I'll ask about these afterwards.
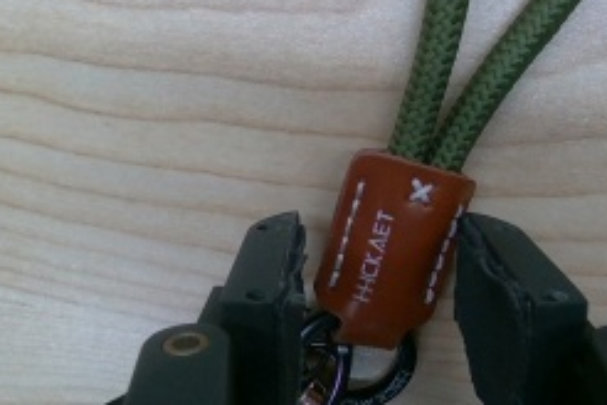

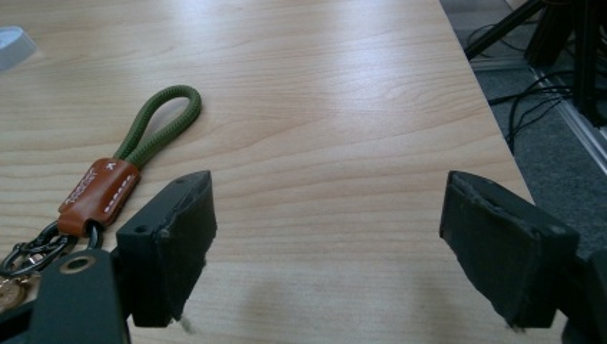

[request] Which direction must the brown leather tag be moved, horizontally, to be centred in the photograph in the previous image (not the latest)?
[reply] left
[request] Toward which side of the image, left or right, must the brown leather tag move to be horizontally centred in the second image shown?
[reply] right
